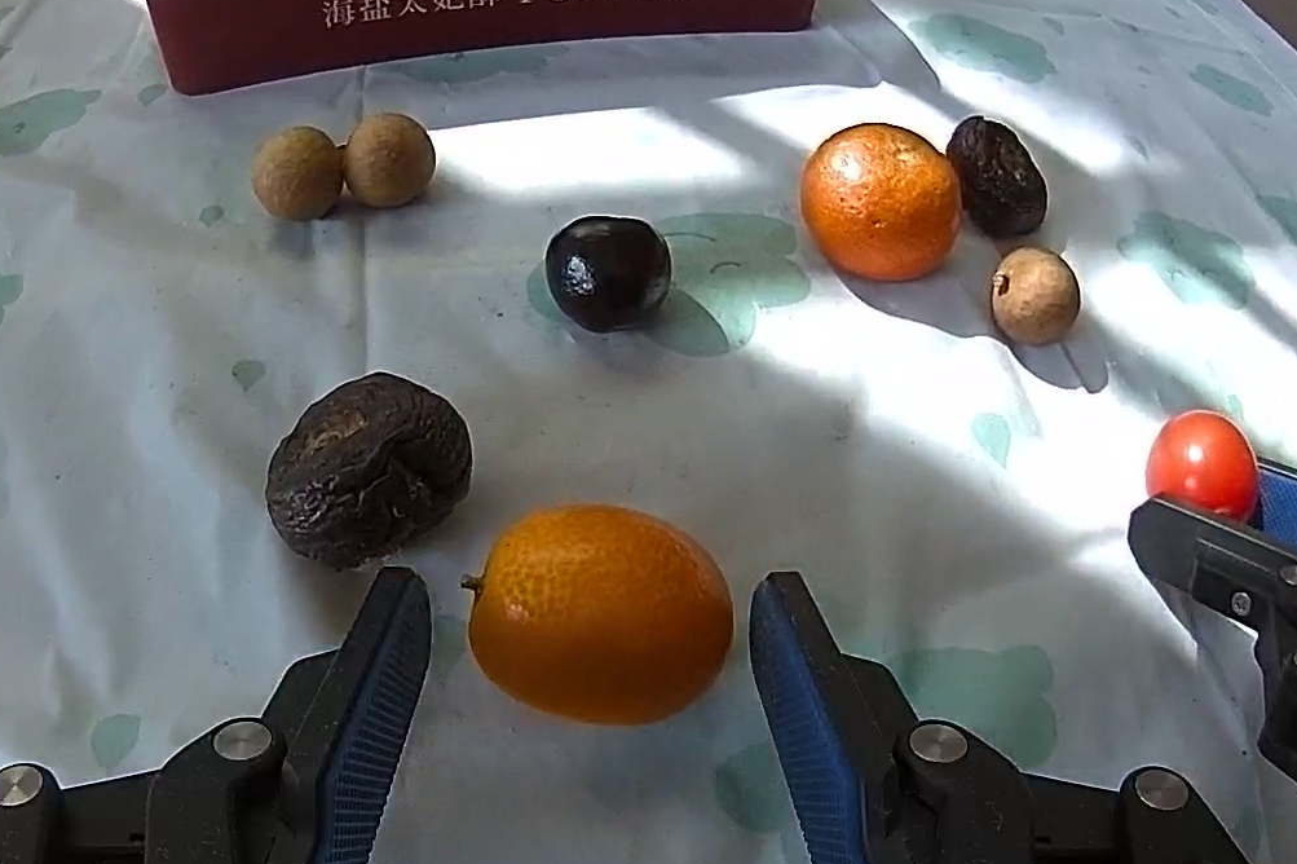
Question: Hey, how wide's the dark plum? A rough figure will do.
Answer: 3 cm.

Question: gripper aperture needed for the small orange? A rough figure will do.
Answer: 4 cm.

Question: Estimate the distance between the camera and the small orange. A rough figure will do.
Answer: 11 cm.

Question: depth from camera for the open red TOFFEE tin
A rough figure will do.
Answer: 23 cm.

